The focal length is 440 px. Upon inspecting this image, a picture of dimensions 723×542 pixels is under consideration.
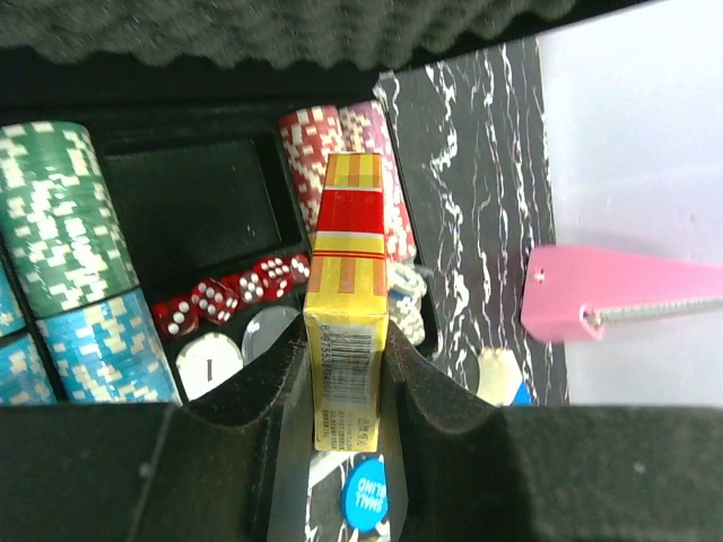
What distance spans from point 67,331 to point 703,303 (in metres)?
0.52

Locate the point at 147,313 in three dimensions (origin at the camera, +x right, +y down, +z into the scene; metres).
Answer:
(-0.087, 0.016, 0.187)

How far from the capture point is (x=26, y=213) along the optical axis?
15.7 centimetres

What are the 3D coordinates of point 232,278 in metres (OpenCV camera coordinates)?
(-0.064, 0.002, 0.232)

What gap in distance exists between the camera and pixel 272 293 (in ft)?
0.81

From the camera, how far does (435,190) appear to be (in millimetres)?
416

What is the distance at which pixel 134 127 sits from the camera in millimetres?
196

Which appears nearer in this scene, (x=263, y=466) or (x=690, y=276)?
(x=263, y=466)

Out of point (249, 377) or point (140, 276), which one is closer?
point (249, 377)

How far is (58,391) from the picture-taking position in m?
0.17

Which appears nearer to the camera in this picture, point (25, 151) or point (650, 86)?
point (25, 151)

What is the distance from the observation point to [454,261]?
17.00 inches

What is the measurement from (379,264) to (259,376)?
4.7 cm

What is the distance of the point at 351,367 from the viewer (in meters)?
0.12

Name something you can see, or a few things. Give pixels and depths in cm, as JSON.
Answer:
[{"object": "yellow-and-red card deck", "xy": [350, 282], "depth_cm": 11.6}]

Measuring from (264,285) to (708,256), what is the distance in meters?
0.55

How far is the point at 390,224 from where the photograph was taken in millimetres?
294

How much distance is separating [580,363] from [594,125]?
0.33 metres
